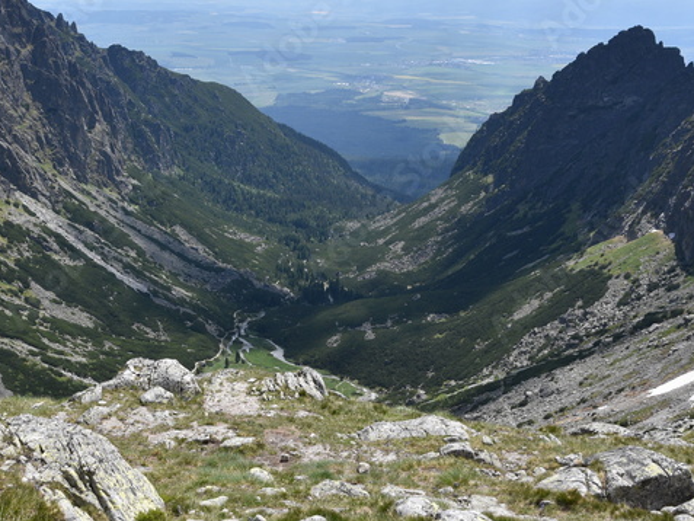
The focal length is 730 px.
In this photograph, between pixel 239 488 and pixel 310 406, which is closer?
pixel 239 488

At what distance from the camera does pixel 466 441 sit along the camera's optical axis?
34.0 meters

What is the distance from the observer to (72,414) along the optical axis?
37.5m

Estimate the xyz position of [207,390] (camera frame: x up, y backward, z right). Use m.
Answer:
(-8.43, -46.45, -9.12)

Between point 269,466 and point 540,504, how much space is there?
34.3 ft

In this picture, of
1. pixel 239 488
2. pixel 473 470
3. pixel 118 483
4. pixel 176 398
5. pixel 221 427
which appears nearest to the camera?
pixel 118 483

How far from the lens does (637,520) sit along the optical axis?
23.4 metres

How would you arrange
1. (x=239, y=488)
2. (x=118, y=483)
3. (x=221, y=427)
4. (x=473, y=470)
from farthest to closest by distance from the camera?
(x=221, y=427) > (x=473, y=470) > (x=239, y=488) > (x=118, y=483)

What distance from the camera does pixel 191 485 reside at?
79.6ft

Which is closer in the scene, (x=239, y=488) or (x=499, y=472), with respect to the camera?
(x=239, y=488)

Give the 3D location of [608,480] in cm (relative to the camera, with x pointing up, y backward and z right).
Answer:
(-739, -2658, 850)

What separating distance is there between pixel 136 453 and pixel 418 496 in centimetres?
1344

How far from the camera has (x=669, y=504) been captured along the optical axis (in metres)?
26.1

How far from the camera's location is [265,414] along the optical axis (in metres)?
41.2

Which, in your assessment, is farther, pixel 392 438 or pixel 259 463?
pixel 392 438

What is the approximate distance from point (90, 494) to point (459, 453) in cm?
1796

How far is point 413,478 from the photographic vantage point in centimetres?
2790

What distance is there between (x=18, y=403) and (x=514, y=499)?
26841 mm

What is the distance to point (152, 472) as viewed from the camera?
26.5 m

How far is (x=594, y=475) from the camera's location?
2735 cm

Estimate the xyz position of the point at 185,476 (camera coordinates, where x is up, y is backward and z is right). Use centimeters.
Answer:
(-773, -2573, -584)

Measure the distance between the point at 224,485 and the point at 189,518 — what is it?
3.92 meters

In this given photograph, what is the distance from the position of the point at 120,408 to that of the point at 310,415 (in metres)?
10.8
